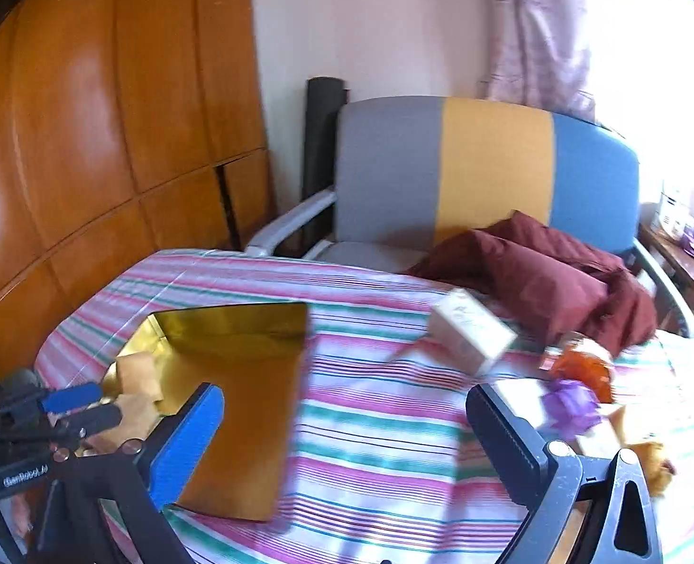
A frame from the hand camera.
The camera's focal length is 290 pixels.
**Please report the distance between the lens and the maroon cloth near (535, 276). Answer in a sentence.**
The depth is 34.1 cm.

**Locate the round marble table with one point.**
I can't find the round marble table in this picture.

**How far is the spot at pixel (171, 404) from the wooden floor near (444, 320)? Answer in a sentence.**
I can't tell, because I don't see any wooden floor.

